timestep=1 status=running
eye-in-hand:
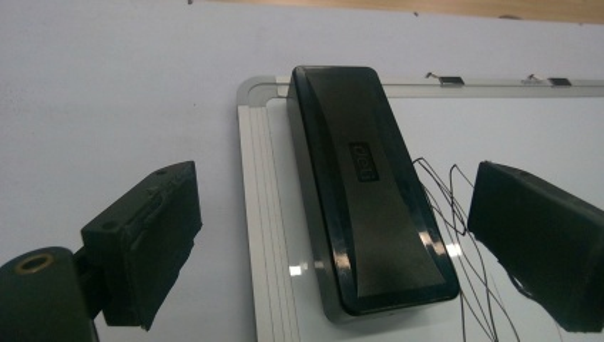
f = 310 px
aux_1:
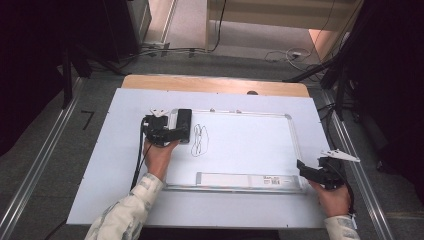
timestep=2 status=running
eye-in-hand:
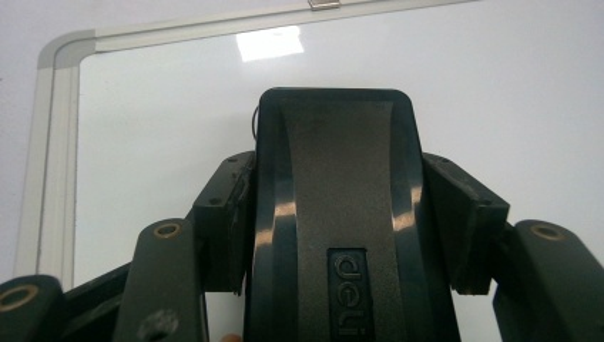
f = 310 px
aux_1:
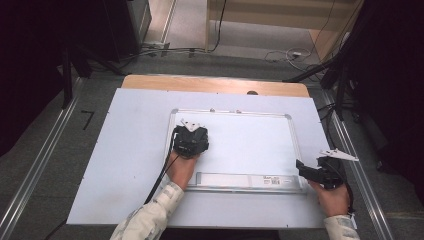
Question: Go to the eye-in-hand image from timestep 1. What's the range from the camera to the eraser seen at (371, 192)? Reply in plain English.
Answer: Roughly 0.13 m.

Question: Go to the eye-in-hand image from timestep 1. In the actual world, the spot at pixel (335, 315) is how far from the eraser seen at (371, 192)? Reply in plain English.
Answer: Looks like 0.05 m.

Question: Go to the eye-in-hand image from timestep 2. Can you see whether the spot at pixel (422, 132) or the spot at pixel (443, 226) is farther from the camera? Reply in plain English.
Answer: That's the spot at pixel (422, 132).

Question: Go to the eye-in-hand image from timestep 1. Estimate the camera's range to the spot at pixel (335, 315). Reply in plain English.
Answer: About 0.12 m.

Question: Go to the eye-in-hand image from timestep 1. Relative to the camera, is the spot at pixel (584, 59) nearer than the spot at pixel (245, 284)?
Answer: no

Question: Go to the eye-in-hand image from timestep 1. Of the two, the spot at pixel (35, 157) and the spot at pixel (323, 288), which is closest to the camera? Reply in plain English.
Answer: The spot at pixel (323, 288), by the look of it.

